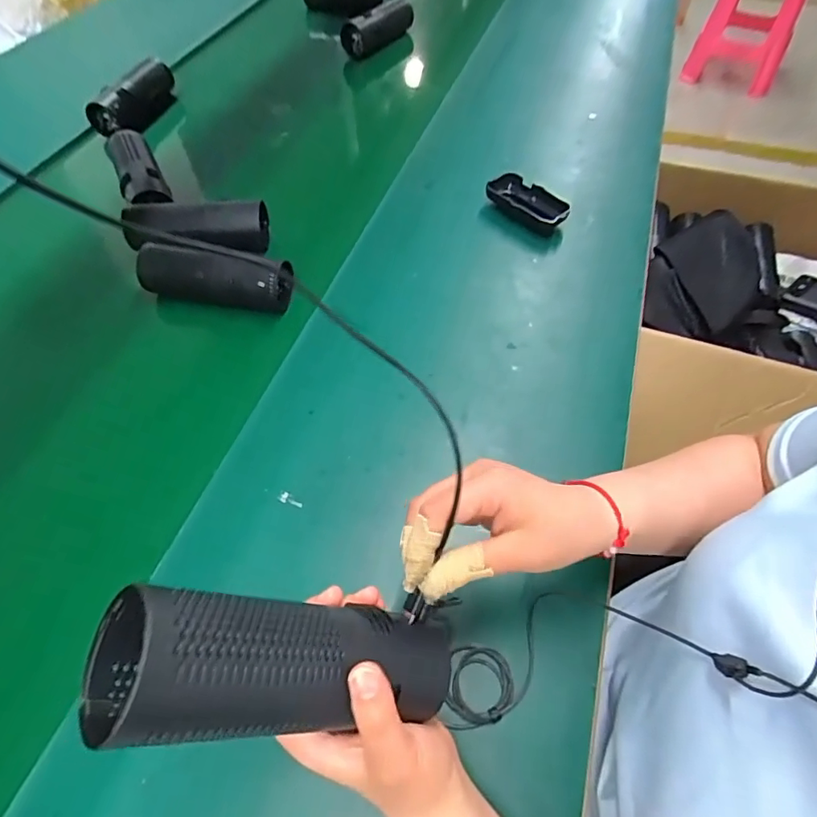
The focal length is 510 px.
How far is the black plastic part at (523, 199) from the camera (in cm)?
66.0
